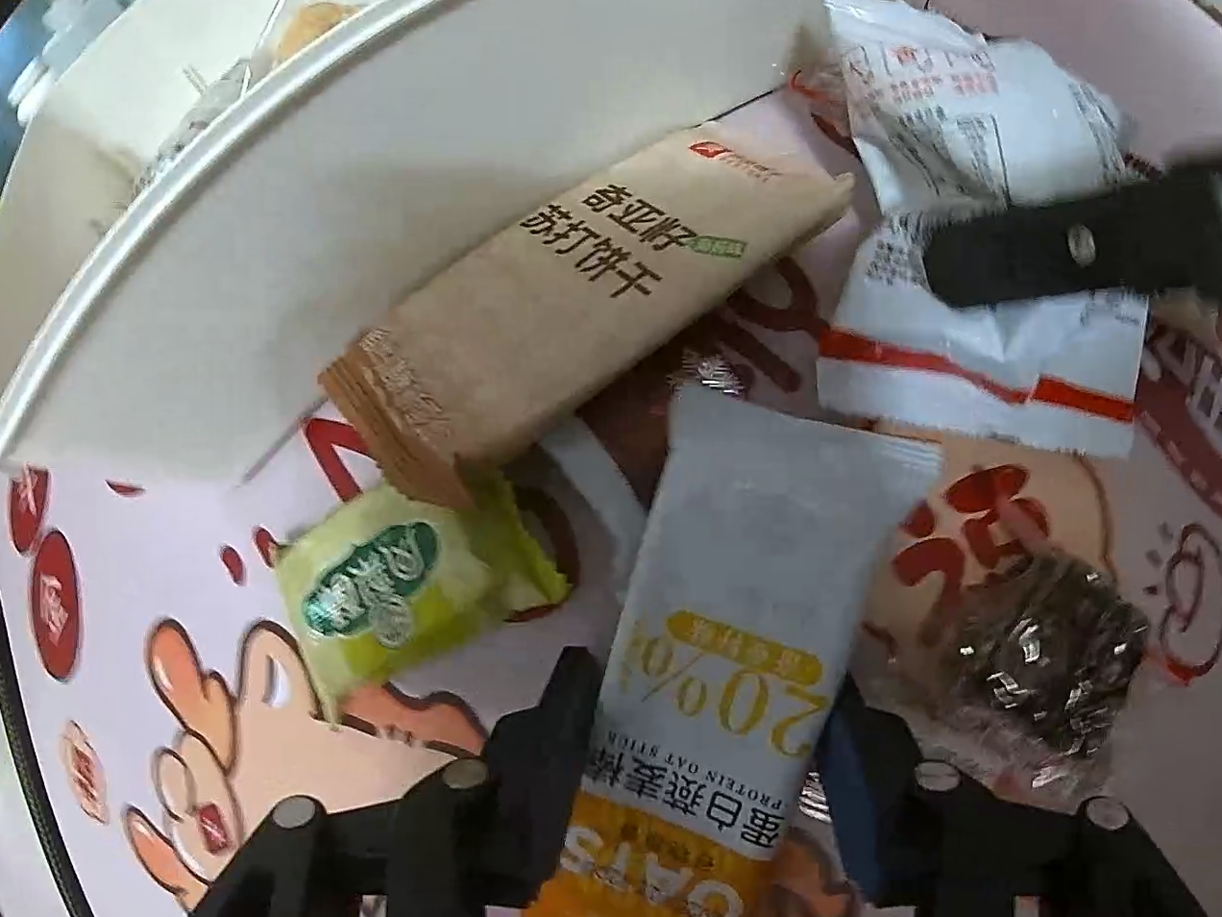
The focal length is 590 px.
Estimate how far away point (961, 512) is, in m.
0.132
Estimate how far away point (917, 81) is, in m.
0.092
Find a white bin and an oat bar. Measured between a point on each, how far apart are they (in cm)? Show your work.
White bin: at (466, 182), depth ≈ 10.8 cm
Oat bar: at (735, 691), depth ≈ 10.0 cm
Difference across the image ≈ 11.8 cm
Depth difference = 10.8 − 10.0 = 0.8 cm
Total distance = √(difference across the image² + depth difference²) = √(11.8² + 0.8²) = 11.8 cm
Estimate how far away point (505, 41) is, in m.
0.079
